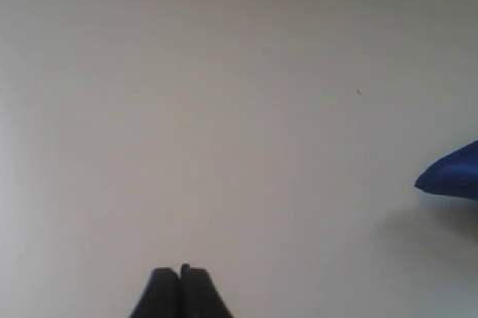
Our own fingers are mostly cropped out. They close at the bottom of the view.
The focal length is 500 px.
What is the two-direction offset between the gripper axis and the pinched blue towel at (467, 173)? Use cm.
Right by 15.8 centimetres, down by 2.6 centimetres

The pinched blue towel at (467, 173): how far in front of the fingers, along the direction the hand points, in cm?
15.6 centimetres

